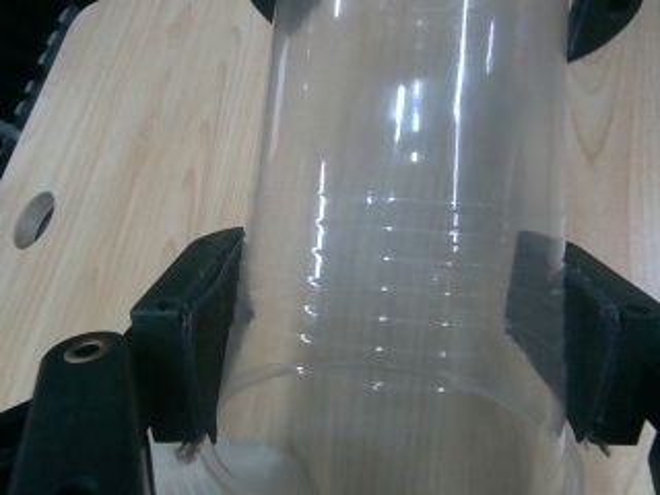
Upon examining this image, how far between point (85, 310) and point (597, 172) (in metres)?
0.292

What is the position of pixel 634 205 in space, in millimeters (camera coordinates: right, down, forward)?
(110, -15, 159)

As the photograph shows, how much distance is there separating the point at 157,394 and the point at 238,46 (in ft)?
0.958

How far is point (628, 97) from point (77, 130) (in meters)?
0.395

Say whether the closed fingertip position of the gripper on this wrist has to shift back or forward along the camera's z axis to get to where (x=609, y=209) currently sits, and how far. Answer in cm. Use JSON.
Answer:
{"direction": "forward", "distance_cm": 4.9}

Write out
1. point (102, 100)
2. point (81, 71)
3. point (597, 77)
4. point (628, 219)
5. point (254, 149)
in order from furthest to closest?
point (81, 71)
point (102, 100)
point (254, 149)
point (597, 77)
point (628, 219)

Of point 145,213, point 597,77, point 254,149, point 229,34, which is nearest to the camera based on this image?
point 597,77

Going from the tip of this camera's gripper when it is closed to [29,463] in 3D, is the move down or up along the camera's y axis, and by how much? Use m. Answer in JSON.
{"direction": "down", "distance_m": 0.016}

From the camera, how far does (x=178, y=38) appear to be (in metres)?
0.359

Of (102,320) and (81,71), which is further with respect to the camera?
(81,71)

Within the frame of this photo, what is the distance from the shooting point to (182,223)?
27.3cm

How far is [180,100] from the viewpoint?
1.061ft

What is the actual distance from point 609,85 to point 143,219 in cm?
26.6

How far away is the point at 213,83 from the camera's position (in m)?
0.312

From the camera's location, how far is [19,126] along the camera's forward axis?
1.927m

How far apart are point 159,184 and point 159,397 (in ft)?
0.799

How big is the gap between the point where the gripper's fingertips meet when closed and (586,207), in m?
0.103

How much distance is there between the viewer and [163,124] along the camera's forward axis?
0.322m

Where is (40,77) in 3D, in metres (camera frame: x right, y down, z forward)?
(-1.293, -0.760, 2.010)

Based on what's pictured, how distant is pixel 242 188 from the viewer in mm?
259

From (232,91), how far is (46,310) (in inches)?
7.69

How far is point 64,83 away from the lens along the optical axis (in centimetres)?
42.9

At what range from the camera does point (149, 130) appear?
0.329m

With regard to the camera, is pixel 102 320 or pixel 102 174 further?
pixel 102 174

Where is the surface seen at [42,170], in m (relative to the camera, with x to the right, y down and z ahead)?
(-0.247, -0.067, 0.387)

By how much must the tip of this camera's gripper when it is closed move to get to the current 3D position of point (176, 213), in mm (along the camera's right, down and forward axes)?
(-107, -29, 166)

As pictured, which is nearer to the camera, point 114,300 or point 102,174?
point 114,300
